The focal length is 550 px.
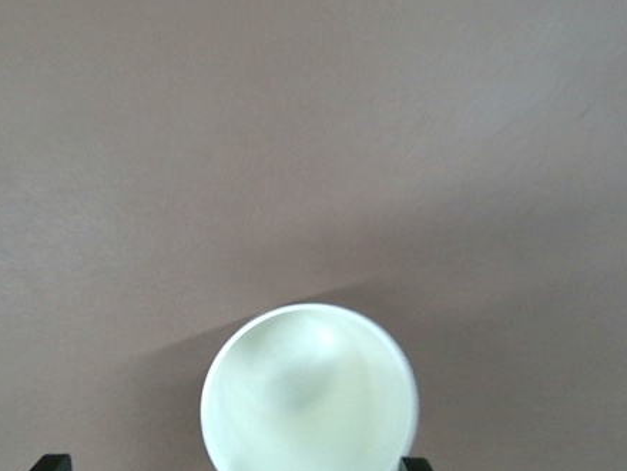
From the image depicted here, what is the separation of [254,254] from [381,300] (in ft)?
0.22

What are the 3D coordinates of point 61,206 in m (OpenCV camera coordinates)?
(-0.120, -0.014, 0.256)

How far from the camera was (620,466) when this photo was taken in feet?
0.99

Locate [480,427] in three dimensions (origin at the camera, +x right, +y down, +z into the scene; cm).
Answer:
(8.7, 10.0, 28.8)

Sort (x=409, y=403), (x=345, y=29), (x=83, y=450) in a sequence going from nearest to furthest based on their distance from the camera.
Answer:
(x=409, y=403) → (x=83, y=450) → (x=345, y=29)

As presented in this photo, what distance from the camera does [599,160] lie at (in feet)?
0.99

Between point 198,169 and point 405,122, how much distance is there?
105 millimetres

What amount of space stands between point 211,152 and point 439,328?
145 millimetres

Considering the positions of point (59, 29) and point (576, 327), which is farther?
point (576, 327)

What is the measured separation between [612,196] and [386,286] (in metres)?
0.13

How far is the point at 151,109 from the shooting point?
0.26m

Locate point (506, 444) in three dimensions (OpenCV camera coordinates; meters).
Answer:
(0.101, 0.110, 0.290)

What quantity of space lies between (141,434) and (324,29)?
218 millimetres

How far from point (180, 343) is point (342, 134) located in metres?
0.13

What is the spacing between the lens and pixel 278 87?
10.81 inches

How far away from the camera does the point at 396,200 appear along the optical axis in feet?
0.93

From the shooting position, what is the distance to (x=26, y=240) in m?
0.25

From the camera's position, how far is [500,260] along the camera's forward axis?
292mm

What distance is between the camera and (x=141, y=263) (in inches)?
10.31

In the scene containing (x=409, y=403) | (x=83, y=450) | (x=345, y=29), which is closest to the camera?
(x=409, y=403)

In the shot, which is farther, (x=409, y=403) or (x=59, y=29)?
(x=59, y=29)

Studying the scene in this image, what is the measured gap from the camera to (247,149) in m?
0.27

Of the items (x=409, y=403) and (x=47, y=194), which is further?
(x=47, y=194)
